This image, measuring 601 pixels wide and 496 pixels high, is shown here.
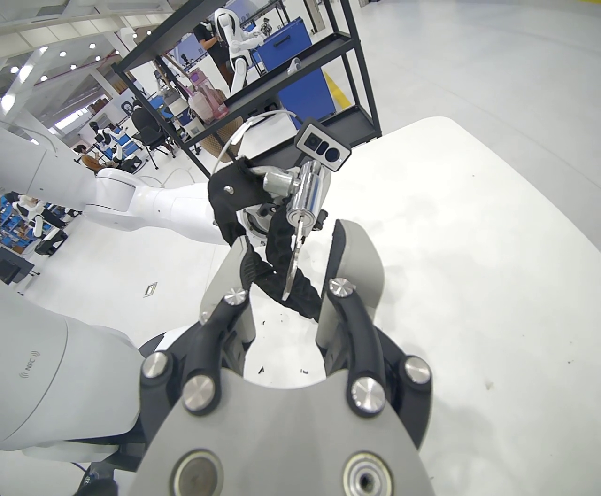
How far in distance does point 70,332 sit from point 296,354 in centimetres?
38.5

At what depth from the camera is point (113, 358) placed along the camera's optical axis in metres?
0.399

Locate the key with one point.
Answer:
[291, 268]

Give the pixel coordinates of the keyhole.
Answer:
[299, 217]

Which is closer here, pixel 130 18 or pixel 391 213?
pixel 391 213

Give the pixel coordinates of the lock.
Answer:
[304,197]

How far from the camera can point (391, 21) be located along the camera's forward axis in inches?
124.80

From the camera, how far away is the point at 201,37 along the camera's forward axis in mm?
2591

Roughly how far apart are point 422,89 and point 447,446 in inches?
90.05

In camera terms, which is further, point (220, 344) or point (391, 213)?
point (391, 213)

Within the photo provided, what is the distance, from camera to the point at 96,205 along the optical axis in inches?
15.33

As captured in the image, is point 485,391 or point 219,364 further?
point 485,391

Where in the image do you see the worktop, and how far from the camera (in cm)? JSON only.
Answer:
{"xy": [470, 281], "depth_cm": 26.9}

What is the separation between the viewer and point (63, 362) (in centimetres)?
31.7

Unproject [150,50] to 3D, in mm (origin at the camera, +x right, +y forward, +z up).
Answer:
(-499, 733, 665)

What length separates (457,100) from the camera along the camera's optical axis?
1.451 m

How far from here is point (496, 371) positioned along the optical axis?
208 mm

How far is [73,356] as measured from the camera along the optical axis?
33.5 cm

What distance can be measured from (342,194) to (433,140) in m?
0.221

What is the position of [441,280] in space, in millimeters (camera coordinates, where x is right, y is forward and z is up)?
(200, 288, -56)

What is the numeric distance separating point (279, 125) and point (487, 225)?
2871 mm
